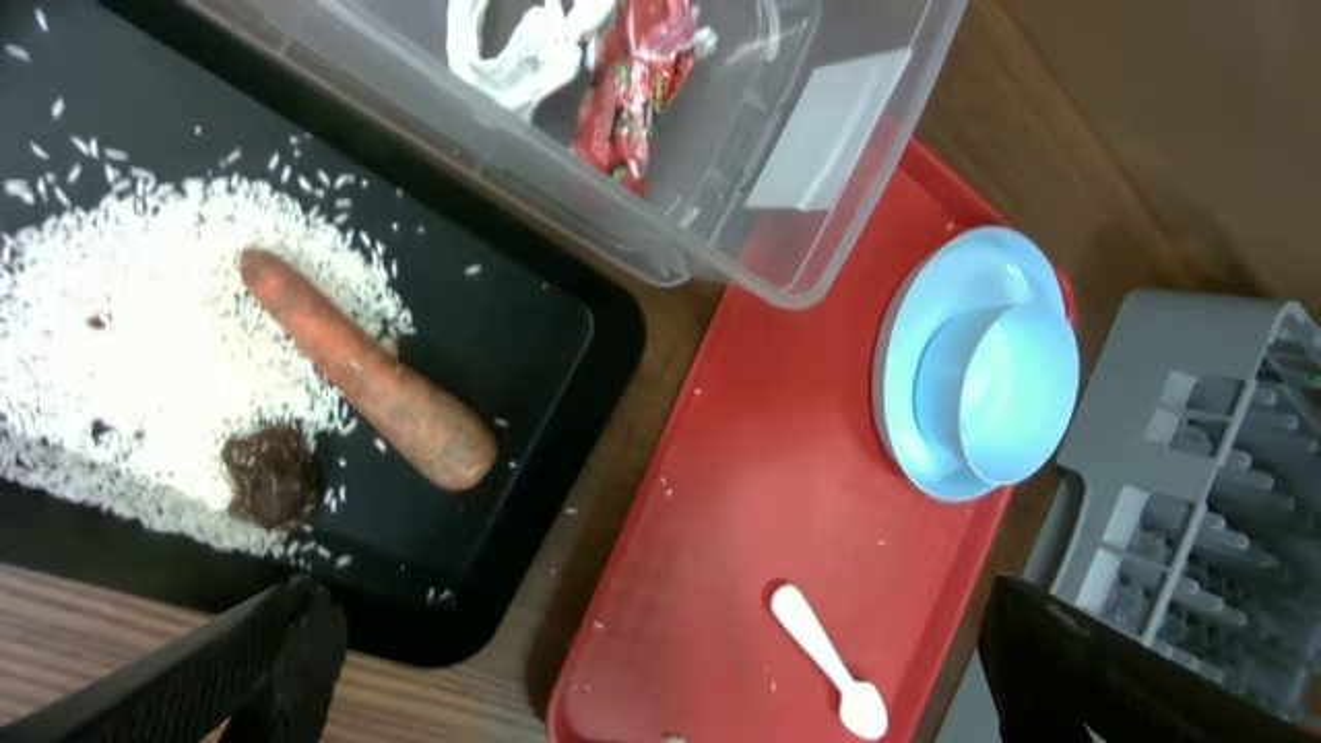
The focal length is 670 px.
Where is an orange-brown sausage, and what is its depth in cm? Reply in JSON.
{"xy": [438, 434], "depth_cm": 27.6}
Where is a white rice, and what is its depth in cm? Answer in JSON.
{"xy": [190, 372], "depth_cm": 25.9}
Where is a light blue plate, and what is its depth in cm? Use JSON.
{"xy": [983, 271], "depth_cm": 45.1}
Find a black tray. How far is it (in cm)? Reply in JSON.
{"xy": [529, 327], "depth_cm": 32.0}
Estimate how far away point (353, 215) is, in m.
0.277
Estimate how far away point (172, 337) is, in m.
0.255
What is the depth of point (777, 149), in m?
0.333
